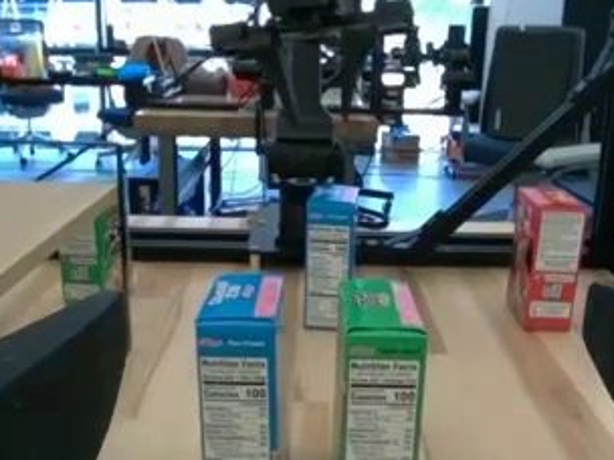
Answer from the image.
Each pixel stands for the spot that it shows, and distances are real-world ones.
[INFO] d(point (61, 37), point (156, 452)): 4679 mm.
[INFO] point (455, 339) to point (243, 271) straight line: 281 mm.
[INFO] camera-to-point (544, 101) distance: 3238 mm.
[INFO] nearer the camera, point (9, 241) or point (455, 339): Point (9, 241).
